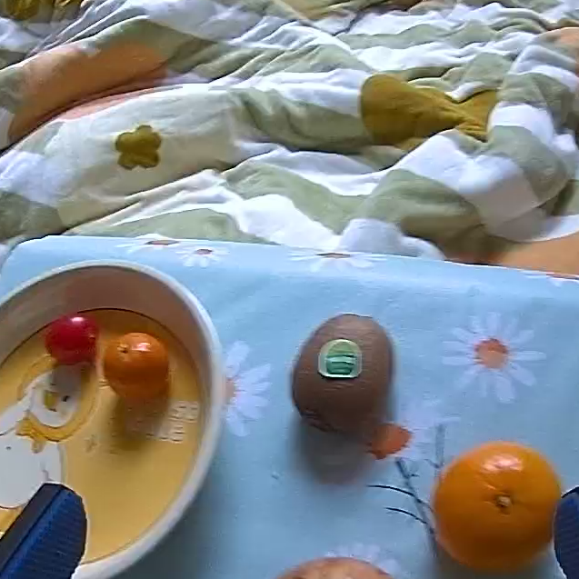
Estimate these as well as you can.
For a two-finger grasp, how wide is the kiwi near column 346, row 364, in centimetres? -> approx. 4.7 centimetres
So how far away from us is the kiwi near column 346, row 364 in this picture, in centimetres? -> approx. 26.8 centimetres
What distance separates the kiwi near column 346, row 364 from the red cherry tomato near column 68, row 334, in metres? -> approx. 0.168 metres
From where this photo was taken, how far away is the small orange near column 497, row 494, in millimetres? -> approx. 211 millimetres
